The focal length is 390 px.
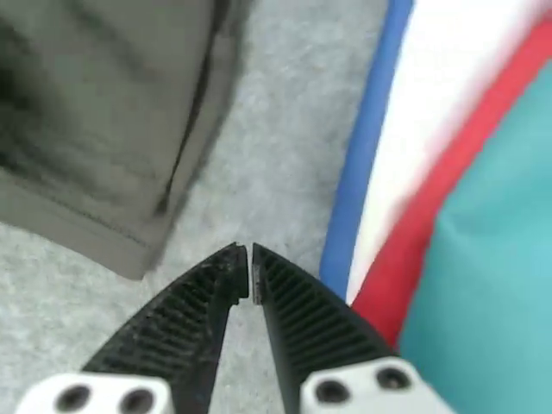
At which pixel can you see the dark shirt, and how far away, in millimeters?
[96, 128], 144 millimeters

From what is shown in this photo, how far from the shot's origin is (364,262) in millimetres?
124

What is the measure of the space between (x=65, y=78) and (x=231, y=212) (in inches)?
2.97

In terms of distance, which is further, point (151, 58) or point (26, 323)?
point (26, 323)

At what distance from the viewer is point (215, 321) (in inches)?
4.01

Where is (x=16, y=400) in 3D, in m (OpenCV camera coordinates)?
(-0.130, 0.101, 0.199)

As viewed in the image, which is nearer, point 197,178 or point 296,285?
point 296,285

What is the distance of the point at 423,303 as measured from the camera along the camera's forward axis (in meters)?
0.10

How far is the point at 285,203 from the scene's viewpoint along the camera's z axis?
0.15 metres

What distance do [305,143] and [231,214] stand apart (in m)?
0.04

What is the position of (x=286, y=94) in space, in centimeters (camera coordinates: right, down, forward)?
(0.6, -3.8, 13.9)

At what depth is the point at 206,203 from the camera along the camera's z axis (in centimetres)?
15.5

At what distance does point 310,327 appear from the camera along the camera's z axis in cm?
9.5

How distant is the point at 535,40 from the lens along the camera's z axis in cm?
10.1

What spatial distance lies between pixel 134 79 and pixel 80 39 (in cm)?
2.1

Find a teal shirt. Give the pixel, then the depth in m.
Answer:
(483, 285), 0.096 m

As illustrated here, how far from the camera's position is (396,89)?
4.57 inches

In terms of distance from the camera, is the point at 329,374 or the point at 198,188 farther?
the point at 198,188

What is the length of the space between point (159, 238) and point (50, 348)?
8.3 centimetres
